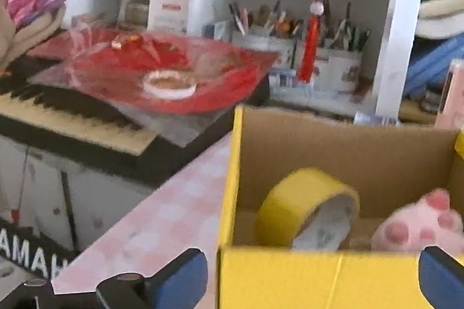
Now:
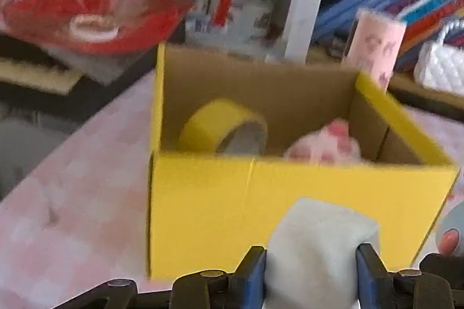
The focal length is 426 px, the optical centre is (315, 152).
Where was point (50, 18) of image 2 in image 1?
[124, 74]
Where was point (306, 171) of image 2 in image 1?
[401, 264]
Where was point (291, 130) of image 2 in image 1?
[385, 198]
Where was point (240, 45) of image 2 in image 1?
[328, 101]
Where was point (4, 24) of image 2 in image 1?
[75, 78]
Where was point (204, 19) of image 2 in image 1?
[289, 73]
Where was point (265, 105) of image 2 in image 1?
[356, 173]
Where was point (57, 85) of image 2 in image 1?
[129, 145]
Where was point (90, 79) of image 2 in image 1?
[164, 140]
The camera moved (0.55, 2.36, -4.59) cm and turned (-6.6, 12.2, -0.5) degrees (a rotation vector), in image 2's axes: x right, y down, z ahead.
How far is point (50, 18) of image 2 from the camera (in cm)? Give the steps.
In image 1: (124, 74)
Lens distortion: too large to triangulate
Depth by eye ≈ 56.7 cm
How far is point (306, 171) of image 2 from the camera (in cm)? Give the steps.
In image 1: (401, 264)
Lens distortion: too large to triangulate
Depth by eye ≈ 28.4 cm
